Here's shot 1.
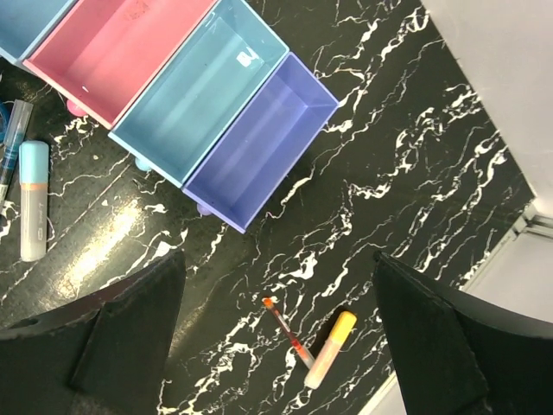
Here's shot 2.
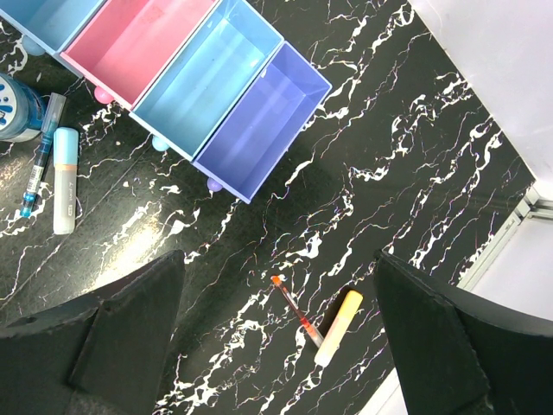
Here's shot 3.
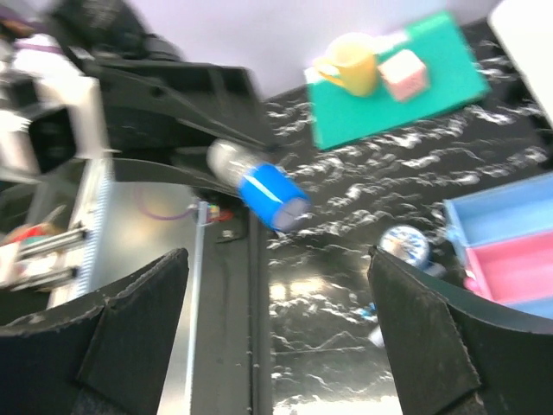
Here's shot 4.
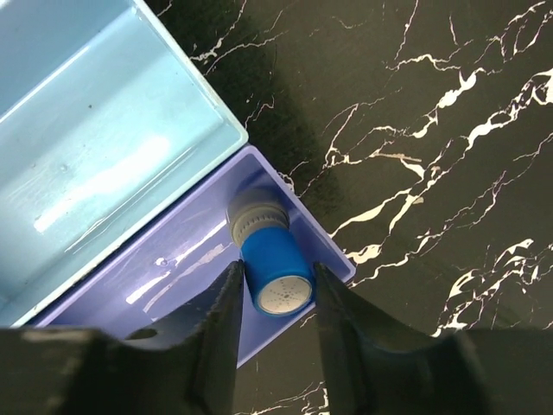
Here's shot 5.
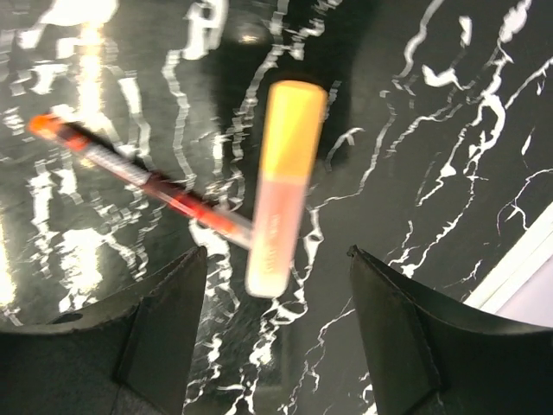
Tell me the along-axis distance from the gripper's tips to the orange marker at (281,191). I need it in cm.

3.2 centimeters

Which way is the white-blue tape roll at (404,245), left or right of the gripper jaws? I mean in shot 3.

Right

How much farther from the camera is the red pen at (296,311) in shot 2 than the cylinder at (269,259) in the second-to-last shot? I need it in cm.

35.9 centimeters

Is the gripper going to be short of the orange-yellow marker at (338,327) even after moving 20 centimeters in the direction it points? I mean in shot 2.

Nope

